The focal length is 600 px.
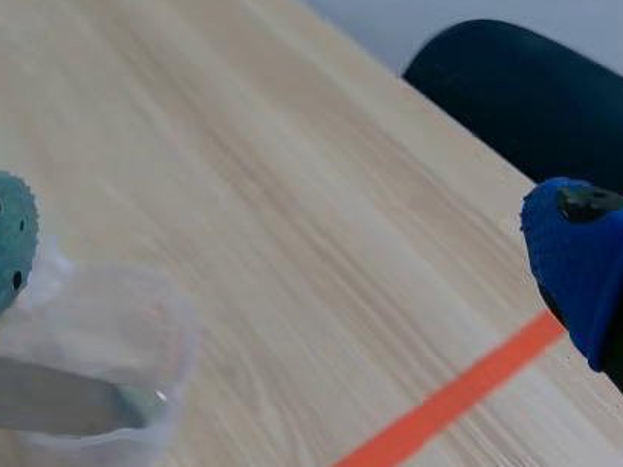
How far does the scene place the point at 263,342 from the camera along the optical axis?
1.255 feet

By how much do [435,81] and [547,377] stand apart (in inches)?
12.71

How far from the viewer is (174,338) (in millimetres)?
313

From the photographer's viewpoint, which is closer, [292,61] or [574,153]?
[574,153]

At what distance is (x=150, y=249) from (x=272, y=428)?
0.492ft

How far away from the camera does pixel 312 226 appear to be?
0.453 metres

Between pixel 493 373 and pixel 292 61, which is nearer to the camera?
pixel 493 373

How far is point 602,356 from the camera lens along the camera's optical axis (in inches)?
3.82

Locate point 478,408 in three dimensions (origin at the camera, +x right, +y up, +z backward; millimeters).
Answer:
(103, -107, -372)

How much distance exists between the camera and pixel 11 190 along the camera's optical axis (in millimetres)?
103

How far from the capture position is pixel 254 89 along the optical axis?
1.831 ft

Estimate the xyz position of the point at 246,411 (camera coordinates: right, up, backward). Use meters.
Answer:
(-0.037, -0.101, -0.351)

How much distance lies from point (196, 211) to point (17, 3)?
1.123 ft

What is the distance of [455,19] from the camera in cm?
85.3

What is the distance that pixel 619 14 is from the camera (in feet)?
2.762

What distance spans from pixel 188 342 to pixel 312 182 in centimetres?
21.9

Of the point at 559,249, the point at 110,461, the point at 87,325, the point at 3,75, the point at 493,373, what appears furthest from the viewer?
the point at 3,75

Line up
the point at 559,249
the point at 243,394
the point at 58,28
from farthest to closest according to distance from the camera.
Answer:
the point at 58,28 > the point at 243,394 > the point at 559,249

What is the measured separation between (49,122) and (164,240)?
0.522ft

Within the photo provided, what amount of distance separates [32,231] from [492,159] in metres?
0.483

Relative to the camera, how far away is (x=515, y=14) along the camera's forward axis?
2.772 feet

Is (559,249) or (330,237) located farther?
(330,237)

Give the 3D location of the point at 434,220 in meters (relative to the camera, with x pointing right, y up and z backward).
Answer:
(0.098, 0.011, -0.476)
